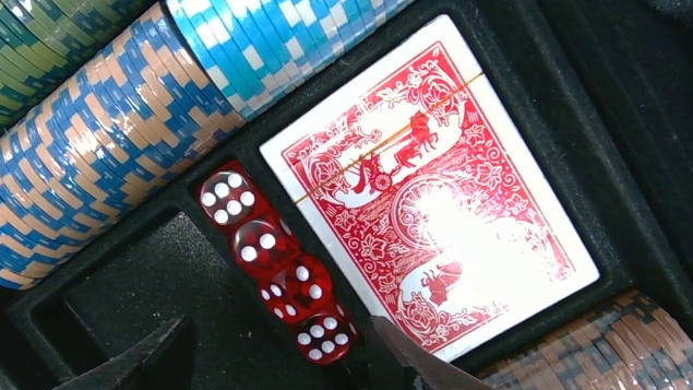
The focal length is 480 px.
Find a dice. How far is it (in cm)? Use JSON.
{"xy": [295, 292], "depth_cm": 14.9}
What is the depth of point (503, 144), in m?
0.14
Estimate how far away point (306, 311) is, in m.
0.15
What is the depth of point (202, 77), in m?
0.12
